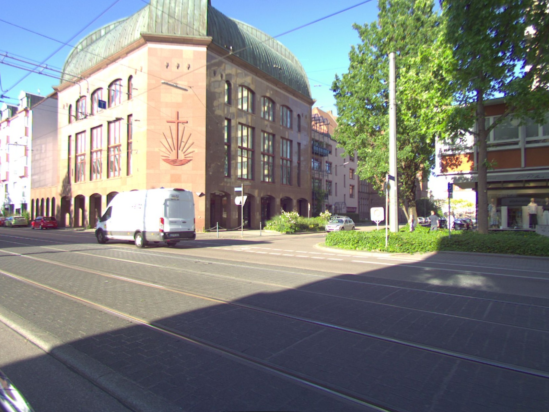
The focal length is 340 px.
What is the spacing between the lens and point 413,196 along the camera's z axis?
94.5 ft

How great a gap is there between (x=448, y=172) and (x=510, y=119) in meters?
5.38

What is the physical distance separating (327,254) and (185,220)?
6256mm

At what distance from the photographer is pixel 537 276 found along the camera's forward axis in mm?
9136

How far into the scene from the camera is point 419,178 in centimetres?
3050

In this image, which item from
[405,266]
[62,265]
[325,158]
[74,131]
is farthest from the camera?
[325,158]

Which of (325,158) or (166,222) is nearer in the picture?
(166,222)

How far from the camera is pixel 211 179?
98.6 feet

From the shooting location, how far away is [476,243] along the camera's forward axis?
14.4 m

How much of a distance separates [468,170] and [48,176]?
51642mm

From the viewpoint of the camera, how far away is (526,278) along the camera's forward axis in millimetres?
8766

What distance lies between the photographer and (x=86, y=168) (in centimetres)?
3571

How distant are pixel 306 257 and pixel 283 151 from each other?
28398mm

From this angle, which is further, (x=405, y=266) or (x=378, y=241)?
(x=378, y=241)

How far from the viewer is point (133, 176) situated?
30003 millimetres

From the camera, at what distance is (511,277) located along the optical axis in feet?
28.5

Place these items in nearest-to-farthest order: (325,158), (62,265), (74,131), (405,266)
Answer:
(62,265) < (405,266) < (74,131) < (325,158)

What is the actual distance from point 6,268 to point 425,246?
14630 mm

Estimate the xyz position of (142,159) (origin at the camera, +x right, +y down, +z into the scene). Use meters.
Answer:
(-11.47, -3.92, 29.35)

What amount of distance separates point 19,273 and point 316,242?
656 inches

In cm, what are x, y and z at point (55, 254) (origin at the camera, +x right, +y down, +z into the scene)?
(-784, 168, 1206)

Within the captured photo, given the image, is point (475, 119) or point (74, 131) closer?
point (475, 119)

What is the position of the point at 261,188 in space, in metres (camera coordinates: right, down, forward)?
(-1.39, -1.77, 36.09)
